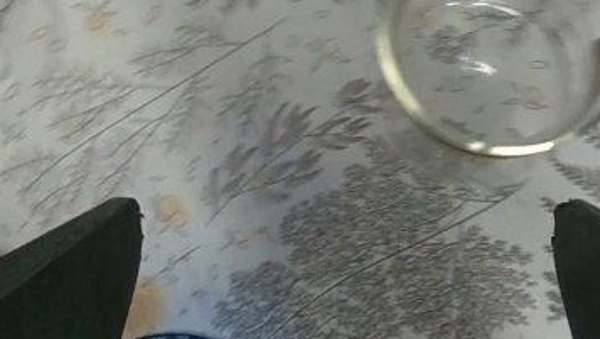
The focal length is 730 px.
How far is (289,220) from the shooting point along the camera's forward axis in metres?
0.34

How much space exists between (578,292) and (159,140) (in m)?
0.25

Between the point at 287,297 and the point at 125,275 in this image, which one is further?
the point at 287,297

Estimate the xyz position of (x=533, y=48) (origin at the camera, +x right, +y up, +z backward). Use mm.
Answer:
(106, 55, -322)

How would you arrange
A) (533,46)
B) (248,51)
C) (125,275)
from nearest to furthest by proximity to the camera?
(125,275) → (533,46) → (248,51)

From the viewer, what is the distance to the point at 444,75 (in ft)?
1.08

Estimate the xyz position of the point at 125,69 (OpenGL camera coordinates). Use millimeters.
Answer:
(-83, 48, -354)

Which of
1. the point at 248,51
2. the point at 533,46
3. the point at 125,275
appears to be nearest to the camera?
the point at 125,275

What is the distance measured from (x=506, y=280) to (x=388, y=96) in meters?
0.10

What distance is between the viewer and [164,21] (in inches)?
13.85

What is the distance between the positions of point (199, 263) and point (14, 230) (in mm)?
93

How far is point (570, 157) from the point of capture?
0.32 meters

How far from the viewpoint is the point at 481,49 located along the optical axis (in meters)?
0.33

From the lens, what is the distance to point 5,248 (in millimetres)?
361

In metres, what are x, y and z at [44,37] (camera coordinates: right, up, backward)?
(-0.124, 0.065, -0.362)

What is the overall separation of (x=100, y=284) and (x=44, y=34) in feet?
0.86

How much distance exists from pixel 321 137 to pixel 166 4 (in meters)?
0.10

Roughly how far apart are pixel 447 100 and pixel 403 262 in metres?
0.08

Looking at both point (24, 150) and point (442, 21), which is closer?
point (442, 21)

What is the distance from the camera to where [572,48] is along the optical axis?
0.32 meters

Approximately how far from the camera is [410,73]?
330 millimetres

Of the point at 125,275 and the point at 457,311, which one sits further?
the point at 457,311

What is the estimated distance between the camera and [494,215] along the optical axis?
322 mm
